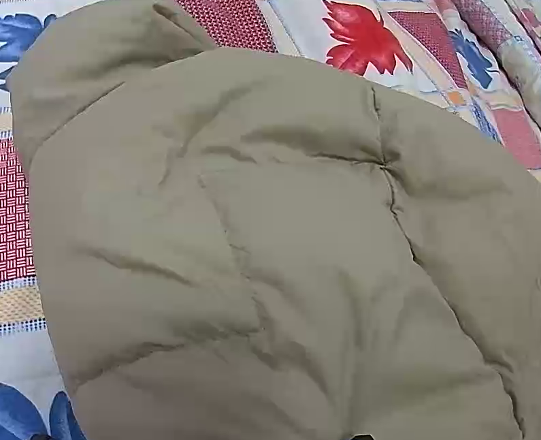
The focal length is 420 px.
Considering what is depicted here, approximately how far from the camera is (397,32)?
45.2cm

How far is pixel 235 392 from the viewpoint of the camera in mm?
109

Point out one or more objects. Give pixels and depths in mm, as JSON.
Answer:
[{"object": "olive padded jacket", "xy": [300, 285], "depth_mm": 128}]

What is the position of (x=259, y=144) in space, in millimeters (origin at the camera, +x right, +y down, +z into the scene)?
(-3, -29, 157)

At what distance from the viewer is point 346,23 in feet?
1.350

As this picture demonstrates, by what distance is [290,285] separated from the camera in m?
0.128

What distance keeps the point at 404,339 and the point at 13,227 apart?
0.655 feet

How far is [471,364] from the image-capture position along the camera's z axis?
5.41 inches

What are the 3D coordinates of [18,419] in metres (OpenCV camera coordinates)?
(-0.117, 0.088, 0.152)

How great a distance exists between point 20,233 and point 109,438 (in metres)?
0.142

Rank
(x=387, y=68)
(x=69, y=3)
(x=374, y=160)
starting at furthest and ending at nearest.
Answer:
1. (x=387, y=68)
2. (x=69, y=3)
3. (x=374, y=160)

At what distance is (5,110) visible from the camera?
23.2 centimetres

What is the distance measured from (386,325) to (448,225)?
0.055 m

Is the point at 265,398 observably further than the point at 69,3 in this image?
No

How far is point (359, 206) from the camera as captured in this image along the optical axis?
0.156 m

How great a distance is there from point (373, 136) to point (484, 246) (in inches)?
2.47

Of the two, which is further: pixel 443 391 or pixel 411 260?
pixel 411 260

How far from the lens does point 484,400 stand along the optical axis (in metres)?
0.133
